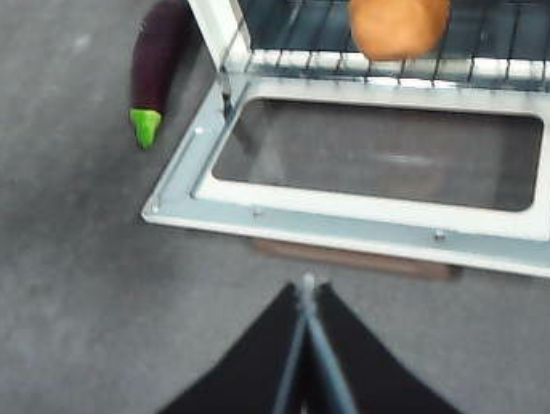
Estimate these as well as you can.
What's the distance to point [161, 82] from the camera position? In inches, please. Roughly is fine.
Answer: Around 24 inches.
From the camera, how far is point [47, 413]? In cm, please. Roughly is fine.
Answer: I'd say 48 centimeters.
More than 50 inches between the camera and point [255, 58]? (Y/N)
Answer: N
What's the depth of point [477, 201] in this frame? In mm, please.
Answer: Somewhere near 501 millimeters.
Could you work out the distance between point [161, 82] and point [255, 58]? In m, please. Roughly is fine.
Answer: I get 0.10 meters.
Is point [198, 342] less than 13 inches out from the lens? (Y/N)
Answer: N
